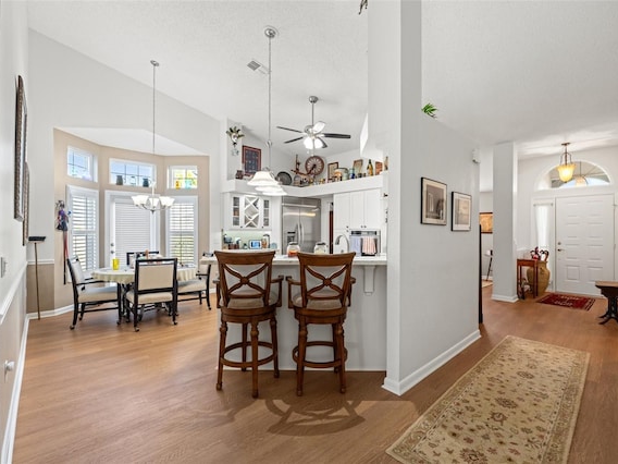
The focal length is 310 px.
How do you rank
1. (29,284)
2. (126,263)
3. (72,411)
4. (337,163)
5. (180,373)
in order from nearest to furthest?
(72,411)
(180,373)
(29,284)
(126,263)
(337,163)

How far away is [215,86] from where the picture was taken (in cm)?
519

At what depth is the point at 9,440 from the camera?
1838 mm

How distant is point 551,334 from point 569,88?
10.2 ft

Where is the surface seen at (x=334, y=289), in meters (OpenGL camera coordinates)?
(0.20, -0.44, -2.39)

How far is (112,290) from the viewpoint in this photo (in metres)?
4.47

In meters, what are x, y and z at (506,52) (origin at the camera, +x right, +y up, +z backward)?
(2.16, 1.95, -3.29)

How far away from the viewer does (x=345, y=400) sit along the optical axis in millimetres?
2344

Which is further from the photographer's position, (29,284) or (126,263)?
(126,263)

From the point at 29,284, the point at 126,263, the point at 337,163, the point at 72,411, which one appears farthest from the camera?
the point at 337,163

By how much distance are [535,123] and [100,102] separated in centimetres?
691

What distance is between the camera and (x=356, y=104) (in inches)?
203

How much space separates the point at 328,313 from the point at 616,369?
111 inches

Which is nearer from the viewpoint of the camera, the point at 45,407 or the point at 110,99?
the point at 45,407

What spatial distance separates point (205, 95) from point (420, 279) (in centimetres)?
488

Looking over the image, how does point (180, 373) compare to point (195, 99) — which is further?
point (195, 99)

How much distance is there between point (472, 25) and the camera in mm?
2997

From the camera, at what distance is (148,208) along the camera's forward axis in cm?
532

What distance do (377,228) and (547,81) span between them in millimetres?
3347

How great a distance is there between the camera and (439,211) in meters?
2.87

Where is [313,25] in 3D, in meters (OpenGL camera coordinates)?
(0.06, 2.30, -3.48)

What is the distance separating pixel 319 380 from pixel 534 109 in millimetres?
4704

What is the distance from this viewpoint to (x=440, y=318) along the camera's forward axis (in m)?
2.97
